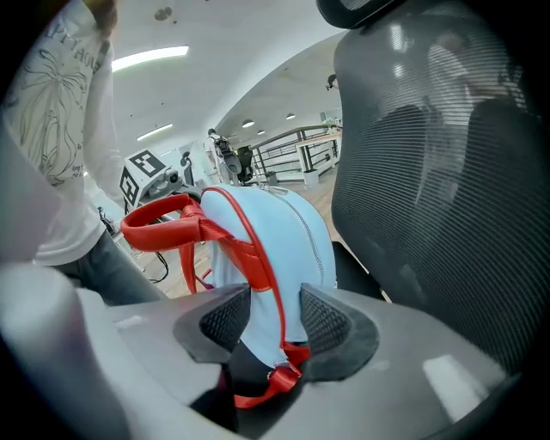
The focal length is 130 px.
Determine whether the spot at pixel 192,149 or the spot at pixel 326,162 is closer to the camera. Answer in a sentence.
Between the spot at pixel 192,149 and the spot at pixel 326,162, the one closer to the camera is the spot at pixel 326,162.

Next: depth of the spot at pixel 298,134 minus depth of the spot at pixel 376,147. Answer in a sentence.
The spot at pixel 298,134 is farther from the camera than the spot at pixel 376,147 by 196 centimeters.

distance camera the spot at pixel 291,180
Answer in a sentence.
In camera coordinates, the spot at pixel 291,180 has a depth of 279 centimeters.

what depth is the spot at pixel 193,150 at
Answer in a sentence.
The z-distance from the camera to the spot at pixel 193,150 is 441 centimeters.

